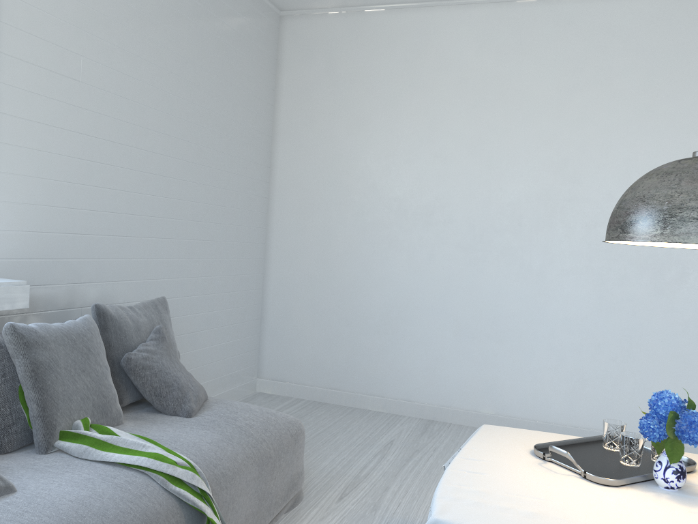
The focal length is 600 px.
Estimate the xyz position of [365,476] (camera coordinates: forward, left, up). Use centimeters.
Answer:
(397, -11, -134)

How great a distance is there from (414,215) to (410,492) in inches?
99.2

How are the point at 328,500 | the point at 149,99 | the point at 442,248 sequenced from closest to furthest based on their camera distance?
the point at 328,500 < the point at 149,99 < the point at 442,248

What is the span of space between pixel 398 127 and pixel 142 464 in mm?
3856

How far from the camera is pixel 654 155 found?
4781 millimetres

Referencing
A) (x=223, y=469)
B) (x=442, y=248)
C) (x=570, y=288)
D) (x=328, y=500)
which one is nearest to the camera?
(x=223, y=469)

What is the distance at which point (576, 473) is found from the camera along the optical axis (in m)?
2.28

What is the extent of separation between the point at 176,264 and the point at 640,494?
3.48m

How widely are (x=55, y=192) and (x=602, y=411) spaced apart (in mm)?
4336

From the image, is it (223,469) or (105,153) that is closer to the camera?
(223,469)

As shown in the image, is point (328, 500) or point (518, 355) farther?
point (518, 355)

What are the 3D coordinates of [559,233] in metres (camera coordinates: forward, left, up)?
(5.03, -1.75, 0.33)

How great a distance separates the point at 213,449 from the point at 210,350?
2311 mm

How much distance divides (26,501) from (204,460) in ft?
2.63

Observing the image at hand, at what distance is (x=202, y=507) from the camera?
2.43m

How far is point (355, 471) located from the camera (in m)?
4.05

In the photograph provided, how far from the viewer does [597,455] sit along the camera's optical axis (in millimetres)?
2486

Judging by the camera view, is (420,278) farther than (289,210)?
No

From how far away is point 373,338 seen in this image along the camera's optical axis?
18.3ft

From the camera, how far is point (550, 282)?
5058 mm

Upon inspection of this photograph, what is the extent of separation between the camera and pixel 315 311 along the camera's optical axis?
227 inches

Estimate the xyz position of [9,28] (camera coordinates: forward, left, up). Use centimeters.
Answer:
(306, 172, 124)

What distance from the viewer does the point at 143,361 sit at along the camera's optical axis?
3.27m
